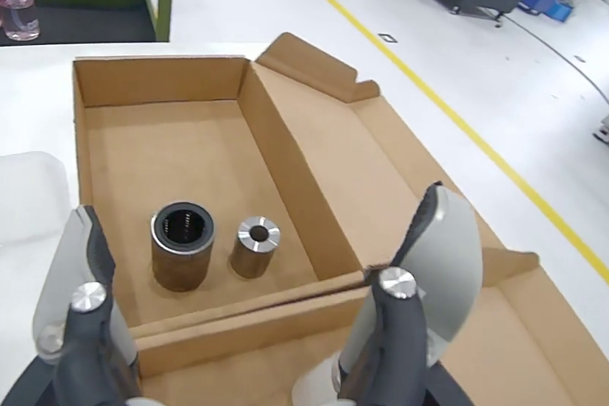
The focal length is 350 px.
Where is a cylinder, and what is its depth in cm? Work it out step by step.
Position in the image: (258, 235)
Edges: (239, 274), (267, 219)
Apparent span = √((267 − 239)² + (274 − 219)²) = 62 px
Real span ≈ 6.0 cm
Distance from the camera = focal length × real span / apparent span = 350 × 6.0 / 62 = 33.9 cm
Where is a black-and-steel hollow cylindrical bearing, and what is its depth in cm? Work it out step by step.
Position in the image: (182, 227)
Edges: (152, 246), (211, 246)
Apparent span = 211 − 152 = 59 px
Real span ≈ 4.7 cm
Distance from the camera = focal length × real span / apparent span = 350 × 4.7 / 59 = 27.9 cm
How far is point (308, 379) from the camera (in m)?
0.27
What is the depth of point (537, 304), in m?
0.39
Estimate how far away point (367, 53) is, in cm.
211.7
